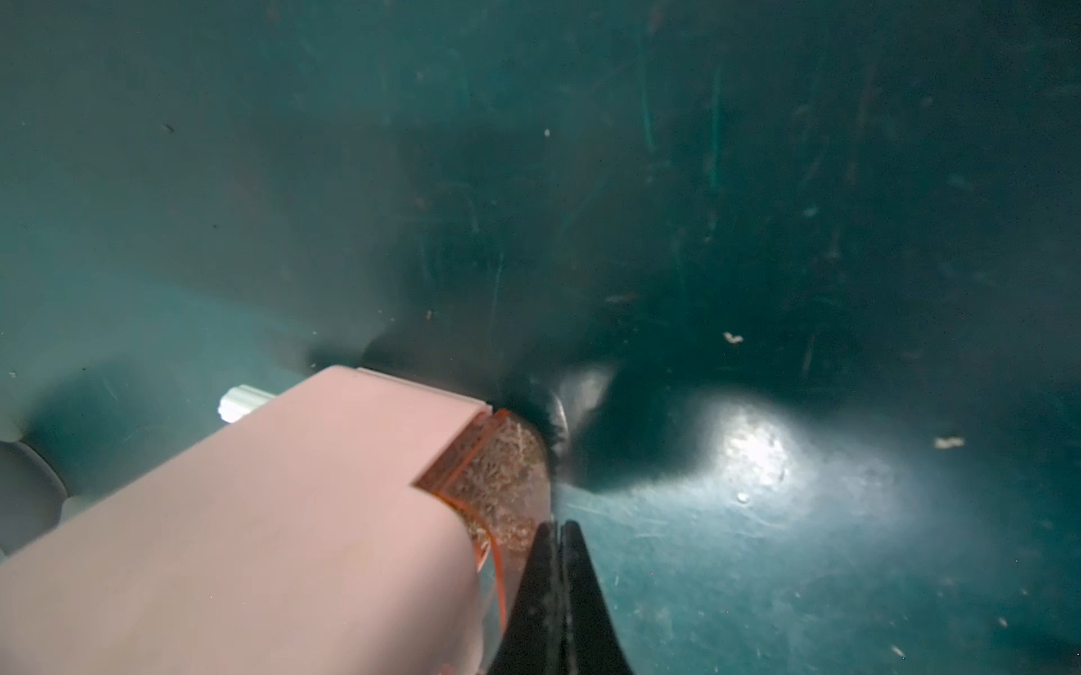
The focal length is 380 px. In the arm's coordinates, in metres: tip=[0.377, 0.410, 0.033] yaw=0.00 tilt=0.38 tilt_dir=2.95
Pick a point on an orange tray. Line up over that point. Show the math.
Orange tray: pixel (497, 467)
Going straight down, the gripper lands at: (565, 503)
Offset right in the image ~ -0.012 m
Offset up in the image ~ 0.021 m
Image right, in the arm's axes = (cos(yaw), sin(yaw)) = (cos(0.00), sin(0.00)) = (1.000, 0.000)
Image up, in the arm's axes = (-sin(yaw), cos(yaw)) = (0.000, 1.000)
Move = offset right * image right + offset up * image up = -0.012 * (1.000, 0.000) + 0.021 * (0.000, 1.000) = (-0.012, 0.021) m
New position = tip + move = (0.377, 0.410) + (-0.012, 0.021) = (0.365, 0.431) m
Distance to move = sqrt((-0.012)**2 + 0.021**2) = 0.024 m
Already lined up (within 0.02 m)? 0.024 >= 0.02, so no
